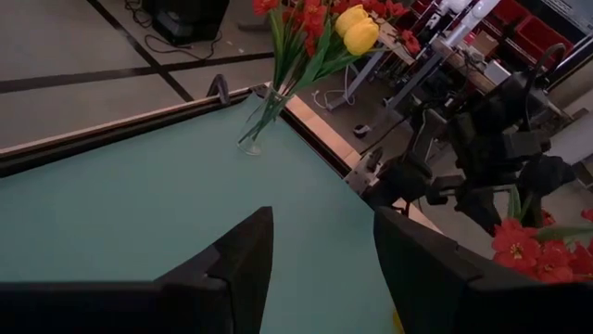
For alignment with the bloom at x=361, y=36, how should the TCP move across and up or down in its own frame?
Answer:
2.7 in to the right, 3.3 in up
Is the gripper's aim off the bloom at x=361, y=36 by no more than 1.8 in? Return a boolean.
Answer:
False
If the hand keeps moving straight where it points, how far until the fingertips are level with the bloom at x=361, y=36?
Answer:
12.4 in
